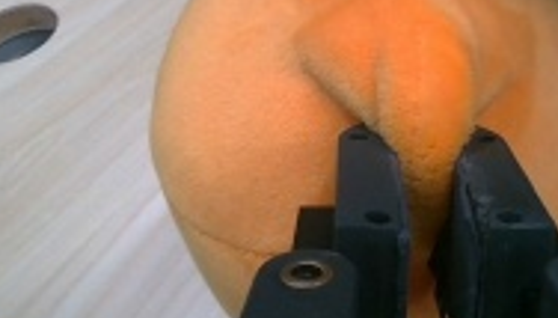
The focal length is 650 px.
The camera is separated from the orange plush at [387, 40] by 0.10 metres.
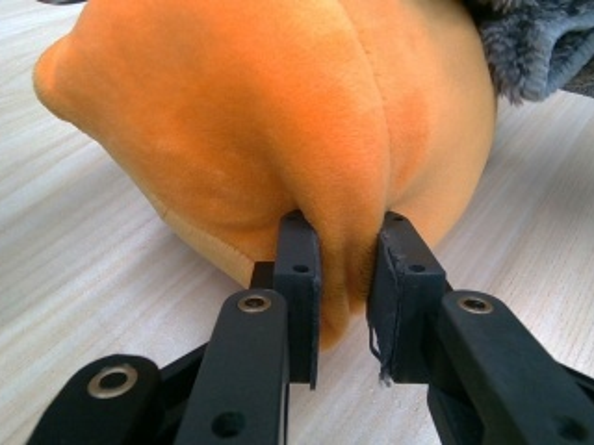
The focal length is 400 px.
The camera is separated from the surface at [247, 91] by 0.09 metres.
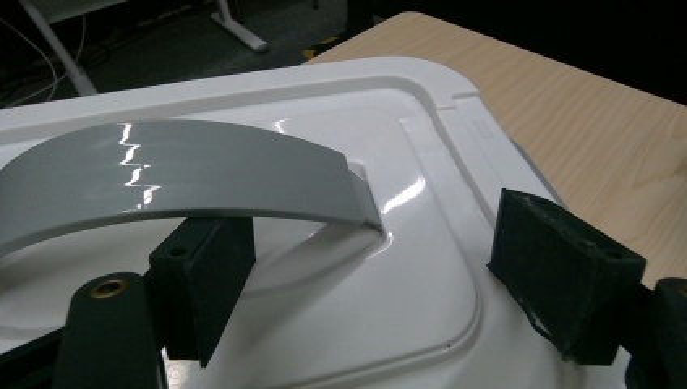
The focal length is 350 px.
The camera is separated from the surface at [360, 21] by 1.51 metres.
